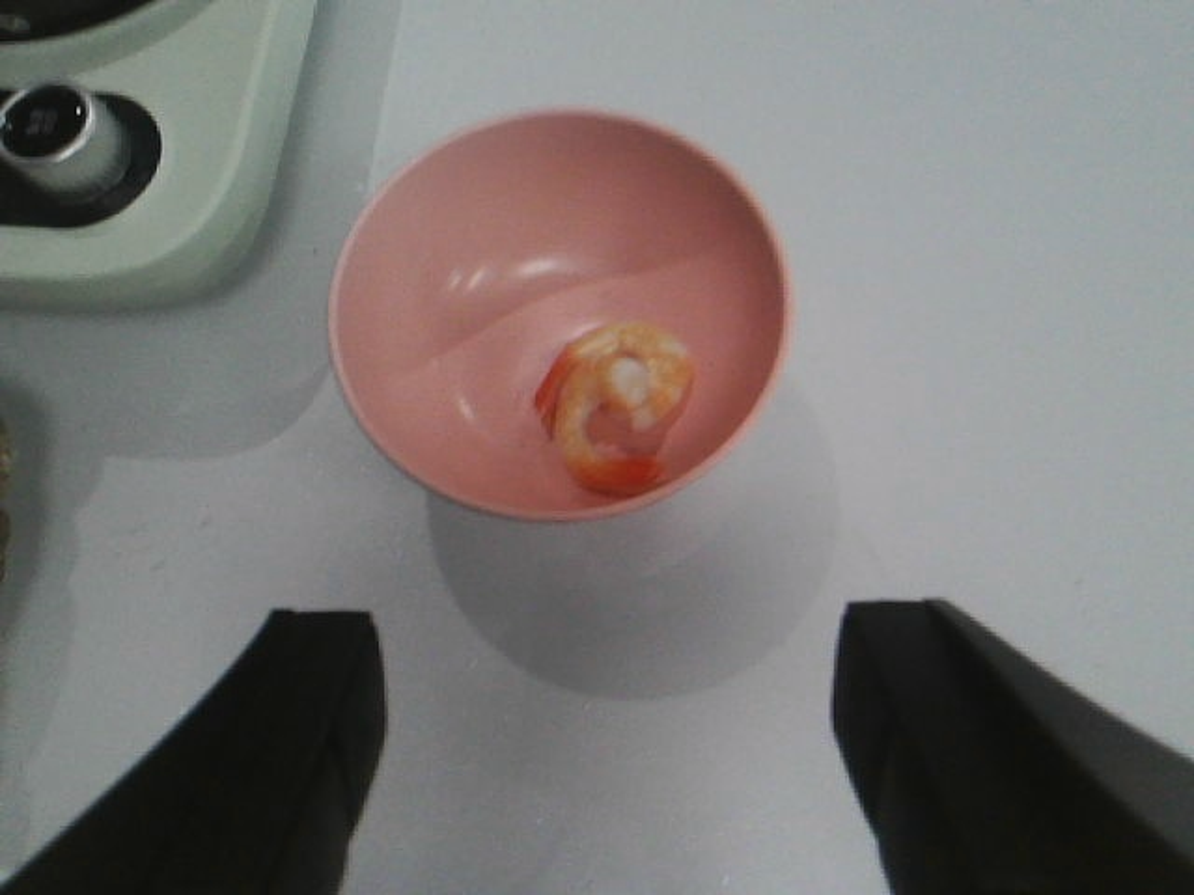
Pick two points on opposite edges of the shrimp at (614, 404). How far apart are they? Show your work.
True span ≈ 4.6 cm
Edges: (542, 382), (670, 422)
Apparent span = √((670 - 542)² + (422 - 382)²) = 134 px
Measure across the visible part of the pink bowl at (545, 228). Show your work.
True span ≈ 13.3 cm
Edges: (331, 316), (788, 316)
Apparent span = 788 - 331 = 457 px
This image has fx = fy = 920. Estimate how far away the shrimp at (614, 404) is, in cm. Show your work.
Distance = focal length × true span / apparent span = 920 × 4.6 / 134 = 31.6 cm
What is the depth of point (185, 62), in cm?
30.4
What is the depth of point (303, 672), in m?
0.103
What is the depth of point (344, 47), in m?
0.377
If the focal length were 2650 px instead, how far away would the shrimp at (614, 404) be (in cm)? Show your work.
Distance = focal length × true span / apparent span = 2650 × 4.6 / 134 = 91.0 cm
